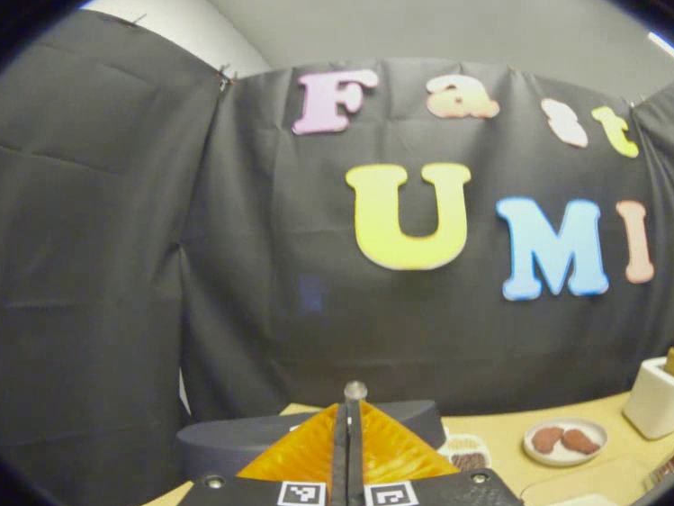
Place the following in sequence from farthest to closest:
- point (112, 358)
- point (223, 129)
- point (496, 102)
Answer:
point (223, 129) > point (496, 102) > point (112, 358)

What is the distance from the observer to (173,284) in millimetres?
808

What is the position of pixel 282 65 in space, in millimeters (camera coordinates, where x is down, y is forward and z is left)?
(-2228, 2346, 595)

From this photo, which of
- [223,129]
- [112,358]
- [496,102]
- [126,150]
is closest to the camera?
[112,358]

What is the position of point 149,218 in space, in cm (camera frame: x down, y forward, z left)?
(-13.2, 75.3, 58.3)

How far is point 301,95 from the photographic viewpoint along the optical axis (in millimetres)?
964

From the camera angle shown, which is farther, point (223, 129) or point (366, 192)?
point (223, 129)

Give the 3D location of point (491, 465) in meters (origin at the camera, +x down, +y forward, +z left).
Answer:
(0.494, 0.368, -0.317)

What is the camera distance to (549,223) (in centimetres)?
68.8

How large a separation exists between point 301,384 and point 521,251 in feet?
2.593

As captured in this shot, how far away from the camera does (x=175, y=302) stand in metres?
0.804

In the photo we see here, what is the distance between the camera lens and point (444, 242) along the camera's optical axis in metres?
0.758

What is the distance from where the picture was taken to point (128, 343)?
0.599 meters

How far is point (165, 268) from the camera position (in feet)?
2.594

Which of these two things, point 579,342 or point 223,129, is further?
point 223,129

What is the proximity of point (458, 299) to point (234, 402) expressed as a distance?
79.2cm

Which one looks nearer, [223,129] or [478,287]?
[478,287]

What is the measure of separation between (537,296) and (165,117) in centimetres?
139.9

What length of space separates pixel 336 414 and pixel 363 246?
0.696 meters

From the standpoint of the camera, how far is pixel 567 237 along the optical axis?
2.182 feet

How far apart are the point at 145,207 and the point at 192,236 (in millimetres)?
210

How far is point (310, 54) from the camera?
214.1 centimetres

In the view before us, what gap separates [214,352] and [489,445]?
84.0 centimetres
